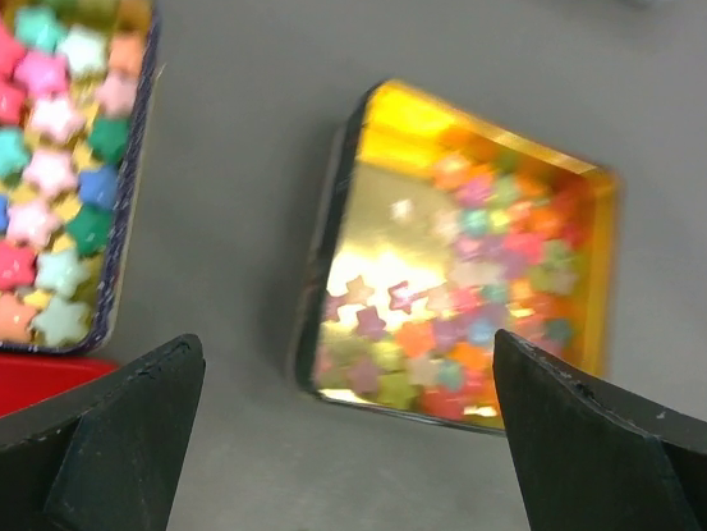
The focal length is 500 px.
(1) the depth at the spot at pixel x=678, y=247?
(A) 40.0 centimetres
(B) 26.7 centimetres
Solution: (A)
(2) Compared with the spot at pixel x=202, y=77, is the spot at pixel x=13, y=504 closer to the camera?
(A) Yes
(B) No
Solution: (A)
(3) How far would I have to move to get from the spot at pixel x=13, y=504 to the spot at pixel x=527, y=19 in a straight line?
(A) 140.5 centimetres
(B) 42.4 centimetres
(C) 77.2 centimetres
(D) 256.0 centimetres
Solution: (B)
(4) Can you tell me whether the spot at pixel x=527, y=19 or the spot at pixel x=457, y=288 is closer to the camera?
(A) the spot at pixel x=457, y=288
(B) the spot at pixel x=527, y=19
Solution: (A)
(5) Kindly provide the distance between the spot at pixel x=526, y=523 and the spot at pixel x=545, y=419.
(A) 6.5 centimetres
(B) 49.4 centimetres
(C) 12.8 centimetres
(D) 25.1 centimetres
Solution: (D)
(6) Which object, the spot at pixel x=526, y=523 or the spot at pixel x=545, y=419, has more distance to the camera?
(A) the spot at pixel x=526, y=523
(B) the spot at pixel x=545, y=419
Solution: (A)
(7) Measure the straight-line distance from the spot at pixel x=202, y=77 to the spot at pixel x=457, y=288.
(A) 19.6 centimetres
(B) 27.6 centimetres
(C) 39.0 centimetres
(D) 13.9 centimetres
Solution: (A)
